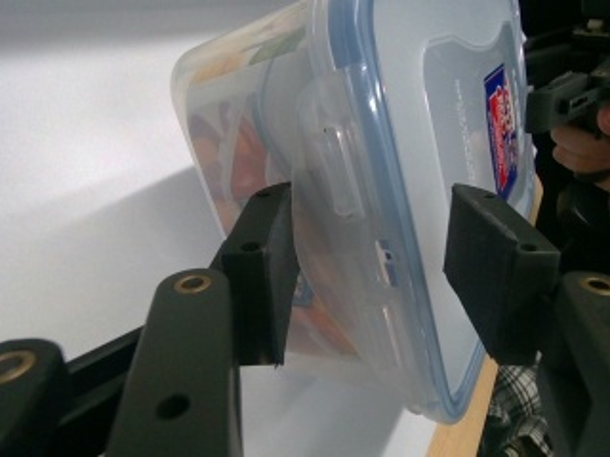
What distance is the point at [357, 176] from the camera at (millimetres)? About 101 mm.
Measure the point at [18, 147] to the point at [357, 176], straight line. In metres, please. It comes to 0.109 m.
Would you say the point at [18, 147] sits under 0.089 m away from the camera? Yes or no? No
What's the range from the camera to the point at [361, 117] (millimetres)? Approximately 96 mm.
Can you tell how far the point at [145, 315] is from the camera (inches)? I'd say 5.3 in.
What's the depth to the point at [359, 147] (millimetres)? The camera is 98 mm from the point at [359, 147].
